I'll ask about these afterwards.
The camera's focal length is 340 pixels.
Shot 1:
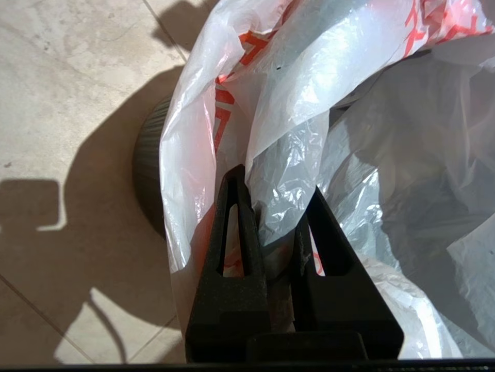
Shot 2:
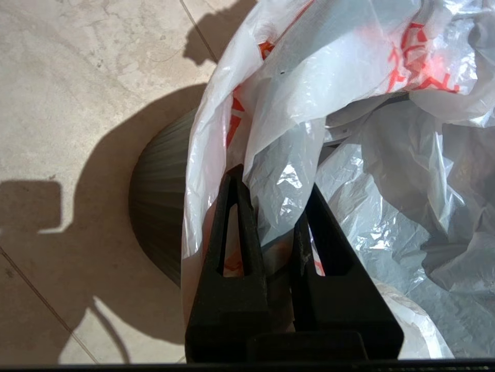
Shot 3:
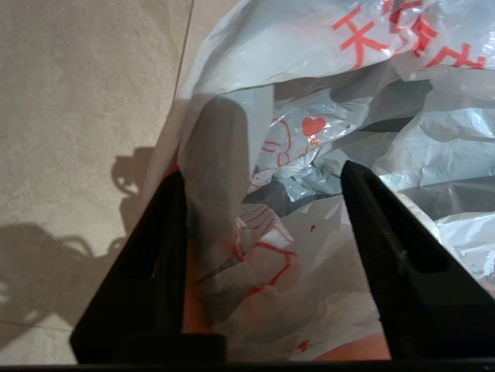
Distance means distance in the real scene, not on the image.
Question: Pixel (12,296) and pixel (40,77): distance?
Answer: 10.5 inches.

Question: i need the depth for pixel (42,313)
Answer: 15.5 inches.

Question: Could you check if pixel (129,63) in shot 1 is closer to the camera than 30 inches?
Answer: Yep.

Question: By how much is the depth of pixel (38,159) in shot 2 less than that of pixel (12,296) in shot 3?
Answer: 2.3 inches.

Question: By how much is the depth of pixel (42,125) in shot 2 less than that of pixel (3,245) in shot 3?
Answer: 2.2 inches.

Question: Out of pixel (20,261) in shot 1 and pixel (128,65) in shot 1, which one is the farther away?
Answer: Pixel (128,65) in shot 1.

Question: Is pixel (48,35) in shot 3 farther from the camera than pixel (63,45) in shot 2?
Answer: Yep.

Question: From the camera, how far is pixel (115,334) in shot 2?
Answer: 14.2 inches.

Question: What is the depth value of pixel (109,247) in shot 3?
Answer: 16.0 inches.

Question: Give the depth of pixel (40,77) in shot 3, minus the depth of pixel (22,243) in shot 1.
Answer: 2.5 inches.

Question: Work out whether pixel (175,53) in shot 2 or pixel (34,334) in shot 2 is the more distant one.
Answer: Pixel (175,53) in shot 2.

